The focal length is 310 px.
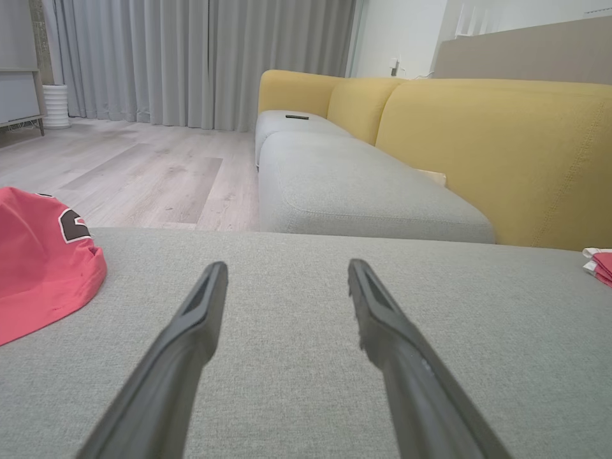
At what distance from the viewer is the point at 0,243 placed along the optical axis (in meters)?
0.292

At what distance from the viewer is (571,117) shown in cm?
70.3

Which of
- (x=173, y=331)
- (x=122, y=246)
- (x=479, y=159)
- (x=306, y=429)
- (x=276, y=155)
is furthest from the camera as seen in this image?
(x=276, y=155)

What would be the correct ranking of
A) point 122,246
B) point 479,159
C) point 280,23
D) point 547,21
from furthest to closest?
point 280,23 → point 547,21 → point 479,159 → point 122,246

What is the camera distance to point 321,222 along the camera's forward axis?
705 millimetres

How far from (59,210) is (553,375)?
1.730 feet

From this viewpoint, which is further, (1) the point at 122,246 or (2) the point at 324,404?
(1) the point at 122,246

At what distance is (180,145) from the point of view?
265.4 cm

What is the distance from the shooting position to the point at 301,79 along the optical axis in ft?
9.058

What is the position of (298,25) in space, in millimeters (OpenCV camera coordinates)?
(-80, -2168, 3355)

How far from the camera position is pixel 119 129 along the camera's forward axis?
300.3cm

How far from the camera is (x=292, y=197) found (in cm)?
76.2

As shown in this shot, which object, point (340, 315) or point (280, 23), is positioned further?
point (280, 23)

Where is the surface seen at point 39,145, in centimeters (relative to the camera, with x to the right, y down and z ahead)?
(-195.8, -62.7, 214.2)

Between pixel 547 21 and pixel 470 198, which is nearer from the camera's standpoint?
pixel 470 198

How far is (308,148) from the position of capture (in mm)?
1183

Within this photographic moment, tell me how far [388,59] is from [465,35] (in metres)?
0.760

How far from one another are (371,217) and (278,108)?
95.32 inches

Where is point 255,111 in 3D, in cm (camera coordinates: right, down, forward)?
(-58.4, -136.8, 365.0)

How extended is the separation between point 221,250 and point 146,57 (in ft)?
12.192

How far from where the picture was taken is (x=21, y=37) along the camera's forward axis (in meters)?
2.473

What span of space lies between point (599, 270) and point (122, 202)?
64.07 inches

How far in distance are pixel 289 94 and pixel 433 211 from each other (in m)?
2.385
